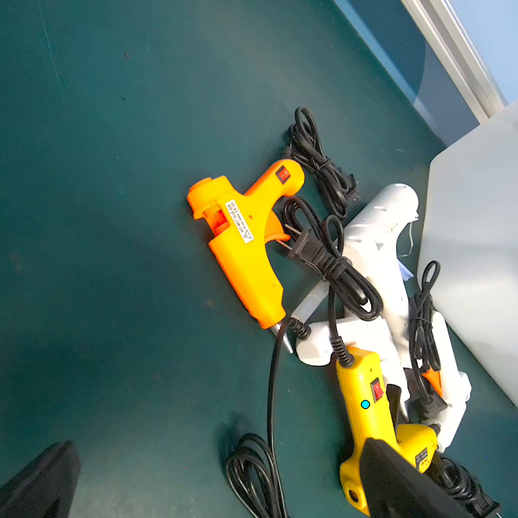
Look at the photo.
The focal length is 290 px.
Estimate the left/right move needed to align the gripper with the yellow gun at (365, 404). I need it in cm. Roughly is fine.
right: 10
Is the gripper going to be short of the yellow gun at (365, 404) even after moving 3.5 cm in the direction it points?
Yes
